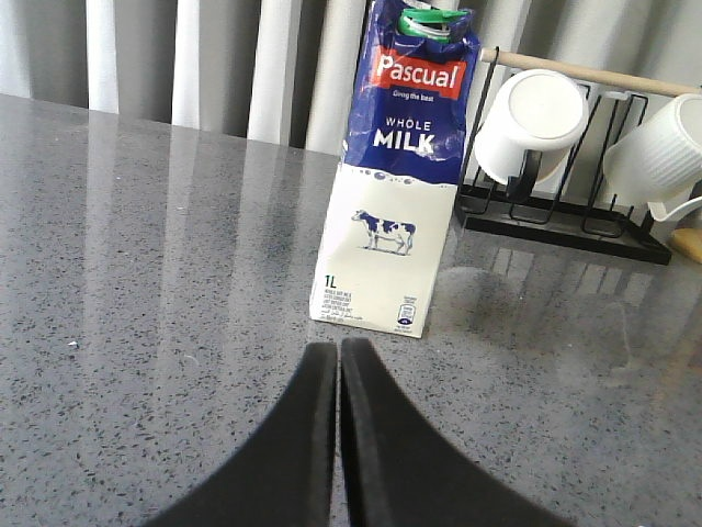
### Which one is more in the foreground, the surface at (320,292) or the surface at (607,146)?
The surface at (320,292)

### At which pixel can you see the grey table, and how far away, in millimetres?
(144,276), 370 millimetres

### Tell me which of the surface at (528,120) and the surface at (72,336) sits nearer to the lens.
The surface at (72,336)

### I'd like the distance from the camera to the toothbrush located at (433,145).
Not in view

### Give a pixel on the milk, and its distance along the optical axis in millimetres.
(397,165), 305 millimetres

